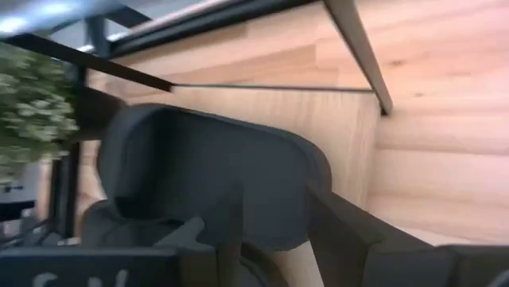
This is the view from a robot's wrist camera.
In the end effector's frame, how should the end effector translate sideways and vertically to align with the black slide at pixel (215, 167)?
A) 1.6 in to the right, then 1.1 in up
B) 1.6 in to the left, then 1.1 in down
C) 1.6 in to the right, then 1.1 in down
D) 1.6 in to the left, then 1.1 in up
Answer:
B
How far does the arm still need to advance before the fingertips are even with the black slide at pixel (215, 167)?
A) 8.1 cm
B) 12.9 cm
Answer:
A
